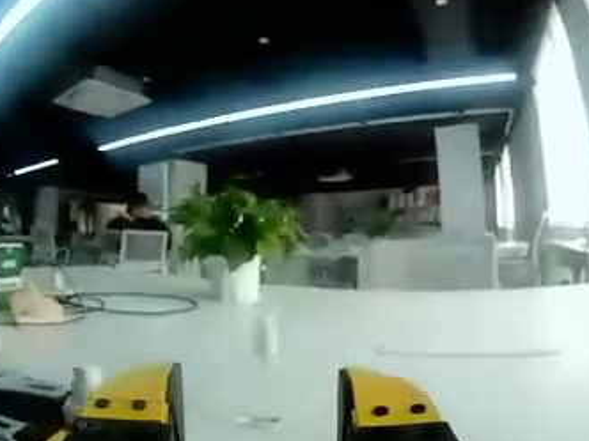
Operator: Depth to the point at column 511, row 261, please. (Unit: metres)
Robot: 2.36
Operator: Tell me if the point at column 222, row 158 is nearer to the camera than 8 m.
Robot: yes
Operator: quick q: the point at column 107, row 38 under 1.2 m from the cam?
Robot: no
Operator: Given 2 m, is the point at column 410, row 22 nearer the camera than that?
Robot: no
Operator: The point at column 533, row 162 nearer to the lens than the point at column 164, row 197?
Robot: yes
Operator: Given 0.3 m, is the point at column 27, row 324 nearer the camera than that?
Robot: no
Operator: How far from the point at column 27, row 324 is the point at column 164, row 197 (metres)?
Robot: 4.72
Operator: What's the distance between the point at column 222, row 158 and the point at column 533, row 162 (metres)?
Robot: 4.03
